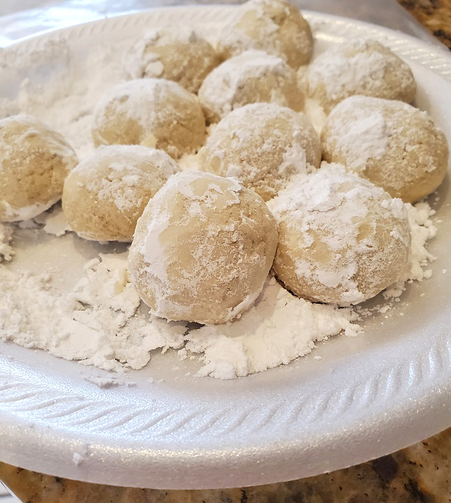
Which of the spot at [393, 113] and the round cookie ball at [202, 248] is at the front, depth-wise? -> round cookie ball at [202, 248]
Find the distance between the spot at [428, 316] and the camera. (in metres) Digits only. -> 0.157
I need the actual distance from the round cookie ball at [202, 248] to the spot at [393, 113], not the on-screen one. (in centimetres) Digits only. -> 7.4
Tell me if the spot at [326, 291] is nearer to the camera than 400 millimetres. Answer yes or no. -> Yes.
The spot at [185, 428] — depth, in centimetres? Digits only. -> 13.7
